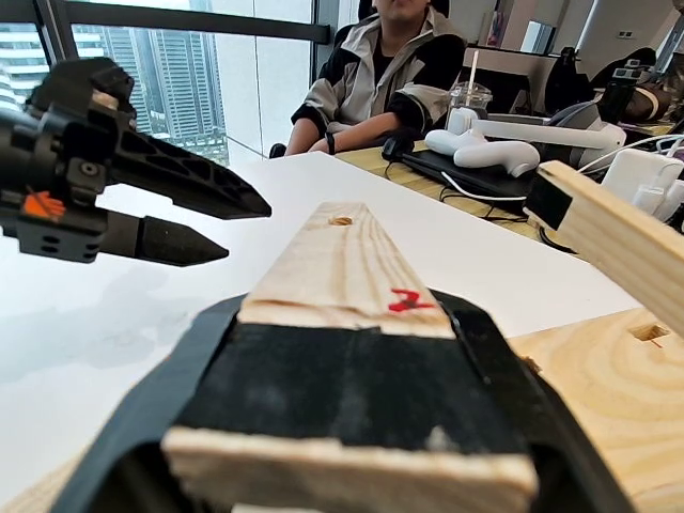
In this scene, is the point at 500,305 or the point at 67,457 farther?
the point at 500,305

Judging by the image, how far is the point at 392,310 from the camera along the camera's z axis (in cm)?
8.1

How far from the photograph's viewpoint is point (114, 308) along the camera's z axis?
10.44 inches

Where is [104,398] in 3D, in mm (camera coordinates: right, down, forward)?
(-147, 75, 202)

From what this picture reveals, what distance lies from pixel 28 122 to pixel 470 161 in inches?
22.53

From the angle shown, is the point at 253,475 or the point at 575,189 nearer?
the point at 253,475

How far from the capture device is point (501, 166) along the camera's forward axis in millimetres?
560

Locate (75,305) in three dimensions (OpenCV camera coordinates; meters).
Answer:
(-0.216, 0.023, 0.264)

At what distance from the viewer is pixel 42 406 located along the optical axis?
194mm

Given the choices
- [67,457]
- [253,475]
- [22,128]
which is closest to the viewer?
[253,475]

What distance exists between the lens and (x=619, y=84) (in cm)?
95.4

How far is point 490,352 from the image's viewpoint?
0.070 m

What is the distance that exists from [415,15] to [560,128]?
59.9 centimetres

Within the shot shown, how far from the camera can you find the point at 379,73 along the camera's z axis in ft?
3.231

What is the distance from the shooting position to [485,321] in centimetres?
8.0

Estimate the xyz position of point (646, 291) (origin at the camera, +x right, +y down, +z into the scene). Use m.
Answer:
(0.111, 0.005, 0.117)

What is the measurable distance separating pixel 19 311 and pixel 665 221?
0.694m

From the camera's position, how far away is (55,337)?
0.236 m

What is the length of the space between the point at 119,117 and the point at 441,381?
0.579 feet

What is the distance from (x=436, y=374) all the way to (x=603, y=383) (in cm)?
21.8

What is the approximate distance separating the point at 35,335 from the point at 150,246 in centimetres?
12.4

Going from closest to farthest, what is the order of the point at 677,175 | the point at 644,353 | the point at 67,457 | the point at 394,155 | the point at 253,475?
1. the point at 253,475
2. the point at 67,457
3. the point at 644,353
4. the point at 677,175
5. the point at 394,155

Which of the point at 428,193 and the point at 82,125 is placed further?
the point at 428,193
